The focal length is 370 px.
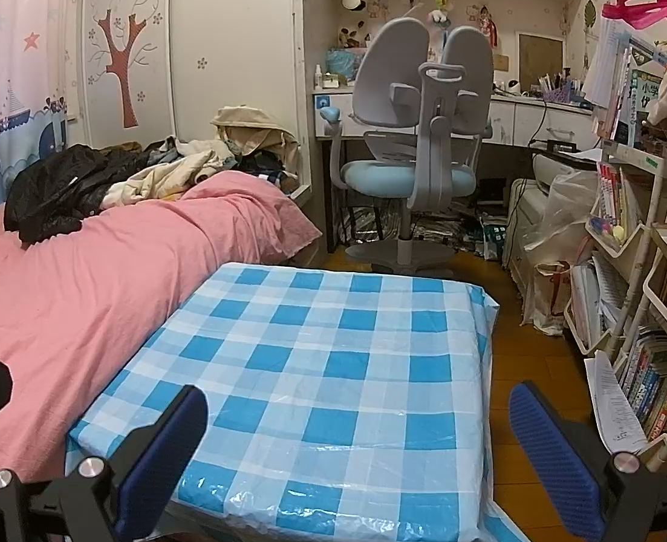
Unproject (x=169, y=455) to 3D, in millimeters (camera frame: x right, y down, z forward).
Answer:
(-45, 49, 84)

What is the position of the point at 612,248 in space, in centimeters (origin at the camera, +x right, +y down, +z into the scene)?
(70.1, -6.5, 74.8)

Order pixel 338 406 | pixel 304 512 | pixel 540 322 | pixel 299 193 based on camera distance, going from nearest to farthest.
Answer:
1. pixel 304 512
2. pixel 338 406
3. pixel 540 322
4. pixel 299 193

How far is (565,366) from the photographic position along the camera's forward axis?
3.210 ft

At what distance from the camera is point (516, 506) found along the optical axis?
2.023ft

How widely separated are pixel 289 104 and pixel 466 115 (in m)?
0.77

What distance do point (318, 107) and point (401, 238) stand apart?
0.65 meters

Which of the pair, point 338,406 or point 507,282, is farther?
point 507,282

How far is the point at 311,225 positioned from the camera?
1.12 m

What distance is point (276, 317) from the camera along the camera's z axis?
1.930 feet

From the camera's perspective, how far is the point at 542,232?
3.383 ft

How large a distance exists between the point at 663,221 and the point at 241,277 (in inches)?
37.18

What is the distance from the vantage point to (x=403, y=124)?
0.88 metres

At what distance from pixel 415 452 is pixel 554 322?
1.02 metres

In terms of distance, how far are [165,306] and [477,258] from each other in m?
1.47

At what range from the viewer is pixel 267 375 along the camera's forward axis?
0.47 meters

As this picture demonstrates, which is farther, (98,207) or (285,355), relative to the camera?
(98,207)

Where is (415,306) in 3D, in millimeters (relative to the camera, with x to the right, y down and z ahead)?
(132, 58, 591)

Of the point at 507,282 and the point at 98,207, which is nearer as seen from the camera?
the point at 98,207

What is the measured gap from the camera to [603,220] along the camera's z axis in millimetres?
798

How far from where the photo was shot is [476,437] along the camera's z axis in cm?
34.9

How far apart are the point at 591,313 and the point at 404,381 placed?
78.9 centimetres

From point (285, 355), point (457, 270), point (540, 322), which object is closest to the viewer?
point (285, 355)
